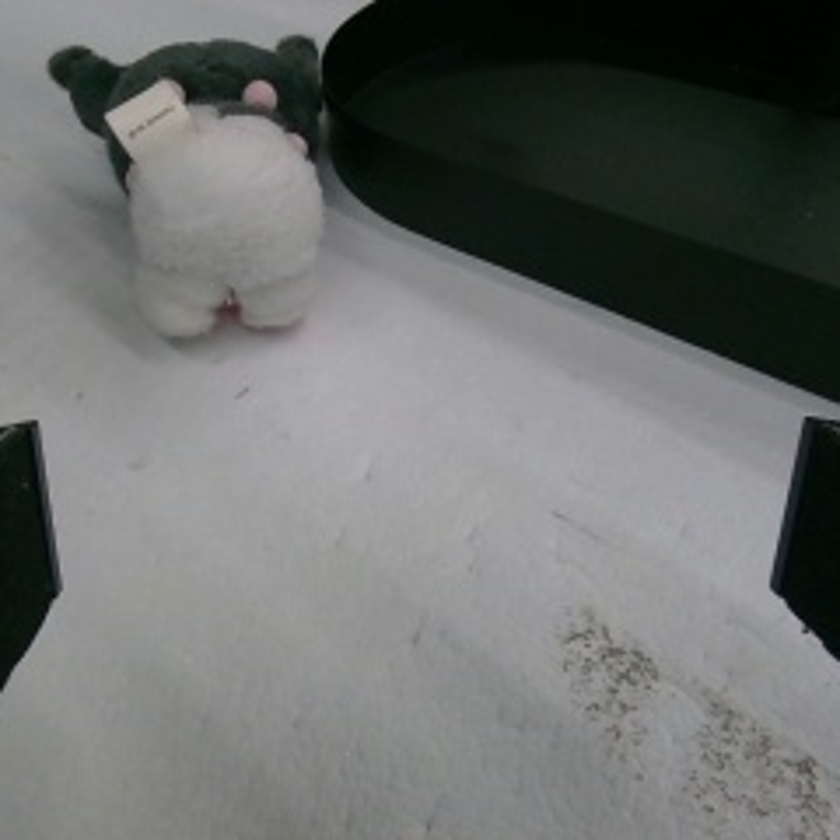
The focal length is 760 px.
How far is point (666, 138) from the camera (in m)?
0.27
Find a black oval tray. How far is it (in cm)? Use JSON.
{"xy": [771, 169], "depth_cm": 24.7}
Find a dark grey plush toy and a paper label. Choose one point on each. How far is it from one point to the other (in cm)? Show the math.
Dark grey plush toy: at (215, 68), depth: about 21.3 cm
Paper label: at (148, 120), depth: about 18.0 cm
Gap in the image plane: about 3.0 cm
Depth gap = 21.3 - 18.0 = 3.3 cm
Total distance = sqrt(gap in the image plane^2 + depth gap^2) = sqrt(3.0^2 + 3.3^2) = 4.5 cm
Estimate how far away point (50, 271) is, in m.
0.24
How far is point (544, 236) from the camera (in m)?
0.21
